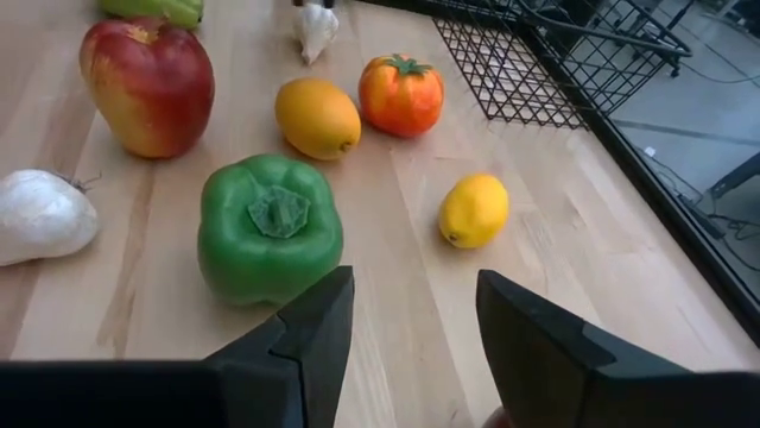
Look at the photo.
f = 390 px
> Describe the green pepper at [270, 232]'s position with the gripper's fingertips as the reference point: three values x, y, z in mm, camera axes x right, y down, z forward.
-65, -11, 76
> Give the vector from the gripper fingertips to the yellow lemon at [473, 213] in mm, in the camera frame with x right, y down, z forward.
56, -20, 174
